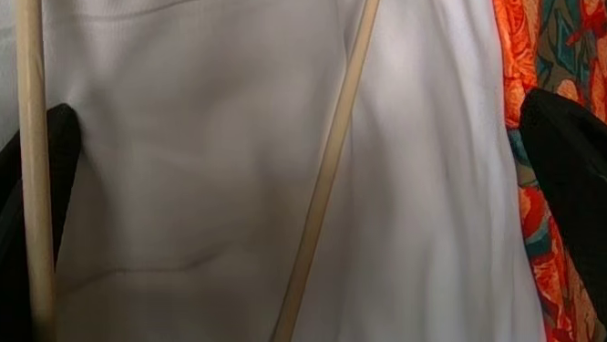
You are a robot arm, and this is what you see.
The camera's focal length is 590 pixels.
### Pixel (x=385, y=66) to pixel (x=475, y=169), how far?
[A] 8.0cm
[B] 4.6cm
A

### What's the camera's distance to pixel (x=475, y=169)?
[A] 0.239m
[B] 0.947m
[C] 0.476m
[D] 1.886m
A

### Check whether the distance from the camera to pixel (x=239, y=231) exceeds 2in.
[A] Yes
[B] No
A

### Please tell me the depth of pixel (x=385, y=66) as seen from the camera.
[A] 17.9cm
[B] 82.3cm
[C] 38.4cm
A

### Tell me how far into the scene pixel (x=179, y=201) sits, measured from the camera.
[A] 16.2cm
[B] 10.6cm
B

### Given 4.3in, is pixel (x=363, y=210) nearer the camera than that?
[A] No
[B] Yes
A

